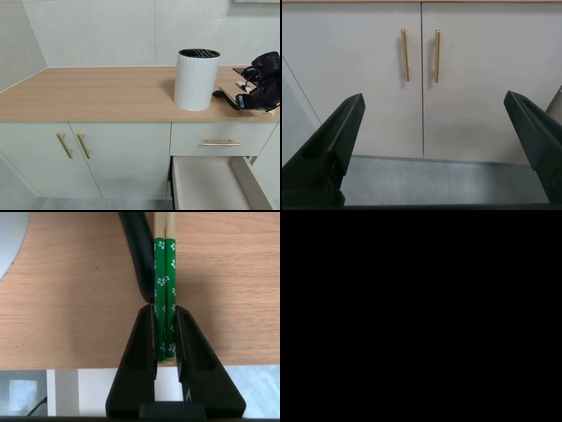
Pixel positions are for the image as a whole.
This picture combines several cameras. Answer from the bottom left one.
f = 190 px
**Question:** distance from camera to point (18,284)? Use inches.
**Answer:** 6.1 in from the camera.

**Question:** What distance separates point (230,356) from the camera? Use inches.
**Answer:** Point (230,356) sits about 5.8 in away.

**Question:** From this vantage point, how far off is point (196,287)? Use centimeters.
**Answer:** About 14.7 cm.

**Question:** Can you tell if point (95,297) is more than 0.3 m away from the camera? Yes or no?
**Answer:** No

